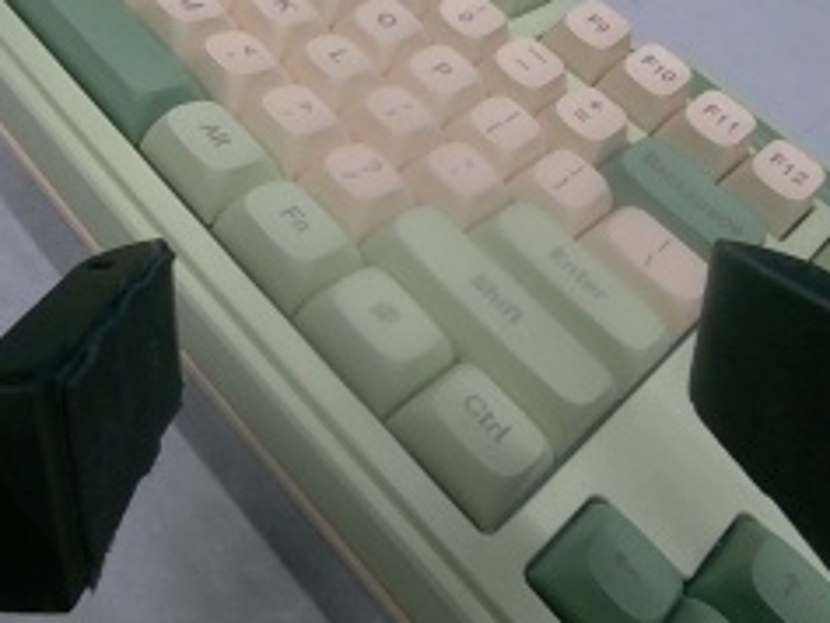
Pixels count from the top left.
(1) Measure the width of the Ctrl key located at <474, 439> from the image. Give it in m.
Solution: 0.022 metres
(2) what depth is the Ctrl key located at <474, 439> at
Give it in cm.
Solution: 11.6 centimetres
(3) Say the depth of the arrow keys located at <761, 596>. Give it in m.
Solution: 0.112 metres
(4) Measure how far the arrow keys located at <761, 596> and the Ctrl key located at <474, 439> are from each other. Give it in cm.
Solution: 4.8 centimetres
